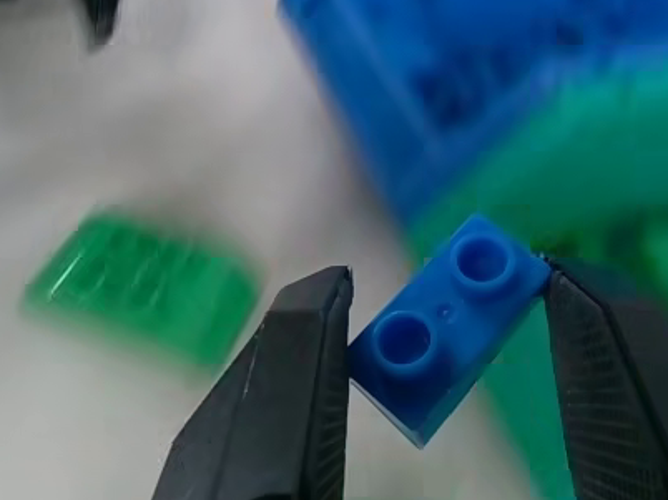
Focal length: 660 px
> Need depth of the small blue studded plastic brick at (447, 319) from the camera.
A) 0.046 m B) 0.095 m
B
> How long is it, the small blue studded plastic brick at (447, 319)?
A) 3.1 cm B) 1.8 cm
A
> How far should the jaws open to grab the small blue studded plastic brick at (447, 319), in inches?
0.6 in
